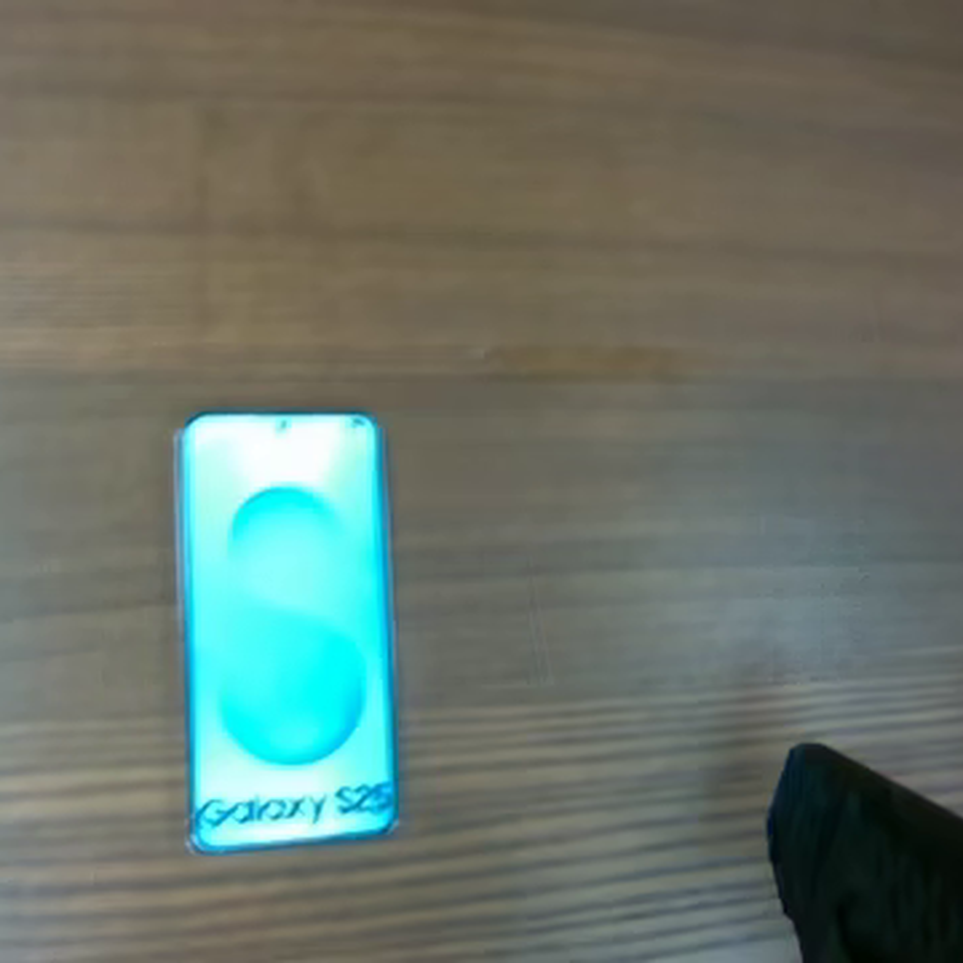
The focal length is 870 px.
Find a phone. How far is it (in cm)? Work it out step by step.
Pixel: (282, 472)
Edges: (280, 416), (294, 841)
Span in pixels = √((294 - 280)² + (841 - 416)²) = 425 px
Actual span ≈ 14.3 cm
Depth = focal length × actual span / span in pixels = 870 × 14.3 / 425 = 29.3 cm
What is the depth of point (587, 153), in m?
0.357
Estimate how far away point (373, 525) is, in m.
0.308
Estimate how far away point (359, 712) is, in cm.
29.6
